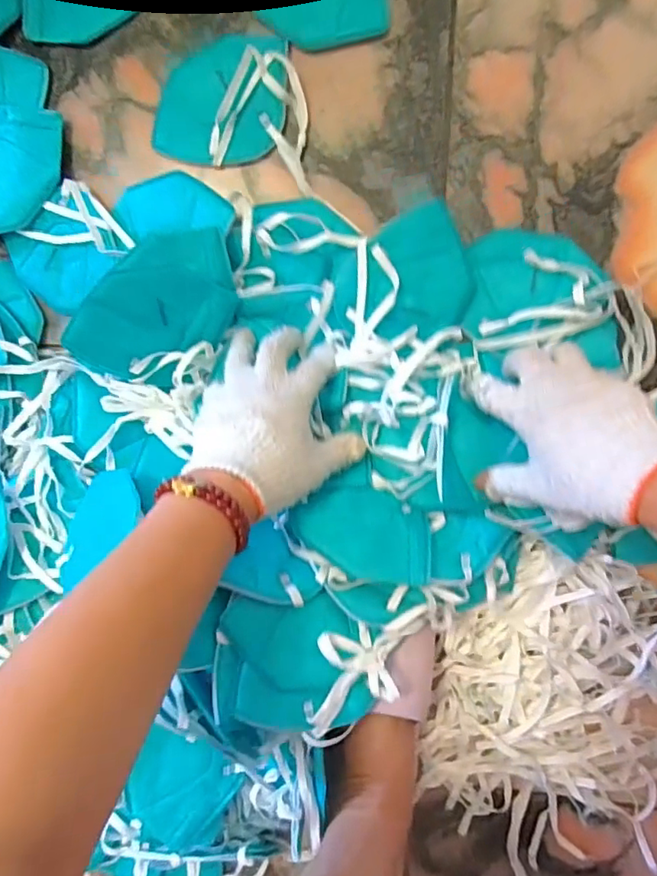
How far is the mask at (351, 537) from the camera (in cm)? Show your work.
Edge pixels: (297, 506), (426, 582)
Physical span ≈ 11.8 cm
Span in the image = √((426 − 297)² + (582 − 506)²) = 150 px
Focal length ≈ 540 px
Distance = focal length × physical span / span in the image = 540 × 11.8 / 150 = 42.5 cm
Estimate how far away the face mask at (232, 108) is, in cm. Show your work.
Edge pixels: (157, 106), (290, 106)
Physical span ≈ 11.7 cm
Span in the image = 290 − 157 = 133 px
Distance = focal length × physical span / span in the image = 540 × 11.7 / 133 = 47.5 cm
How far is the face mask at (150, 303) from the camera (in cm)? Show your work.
Edge pixels: (61, 340), (231, 274)
Physical span ≈ 15.4 cm
Span in the image = √((231 − 61)² + (340 − 274)²) = 182 px
Distance = focal length × physical span / span in the image = 540 × 15.4 / 182 = 45.7 cm
